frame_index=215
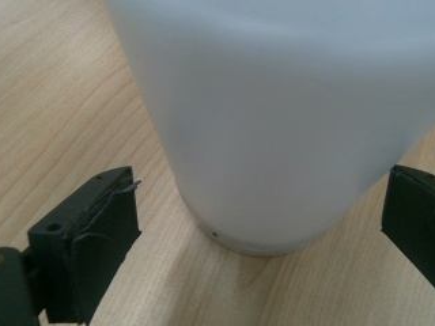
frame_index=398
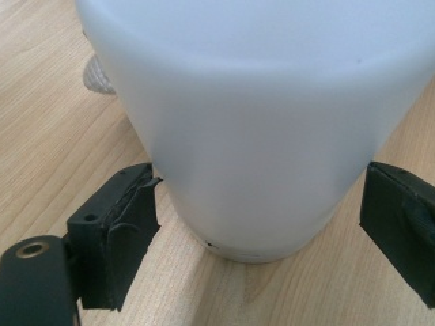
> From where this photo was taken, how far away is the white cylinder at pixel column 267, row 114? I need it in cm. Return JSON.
{"result_cm": 4.7}
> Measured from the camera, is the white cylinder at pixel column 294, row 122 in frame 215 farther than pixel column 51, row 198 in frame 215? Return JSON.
{"result": false}
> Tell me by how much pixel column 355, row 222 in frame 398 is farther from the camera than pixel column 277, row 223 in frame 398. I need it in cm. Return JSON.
{"result_cm": 5.0}
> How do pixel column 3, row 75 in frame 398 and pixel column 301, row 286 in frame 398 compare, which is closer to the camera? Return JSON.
{"result": "pixel column 301, row 286 in frame 398"}
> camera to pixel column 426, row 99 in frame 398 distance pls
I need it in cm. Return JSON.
{"result_cm": 19.0}
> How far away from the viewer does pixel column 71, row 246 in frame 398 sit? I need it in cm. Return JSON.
{"result_cm": 6.8}
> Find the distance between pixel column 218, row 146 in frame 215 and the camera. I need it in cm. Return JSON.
{"result_cm": 6.0}
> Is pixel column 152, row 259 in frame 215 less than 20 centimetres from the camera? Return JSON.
{"result": true}
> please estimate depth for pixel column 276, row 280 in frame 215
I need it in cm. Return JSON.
{"result_cm": 13.6}
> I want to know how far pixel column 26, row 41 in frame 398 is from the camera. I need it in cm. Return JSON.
{"result_cm": 24.0}
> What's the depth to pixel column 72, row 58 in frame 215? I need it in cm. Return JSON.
{"result_cm": 20.5}
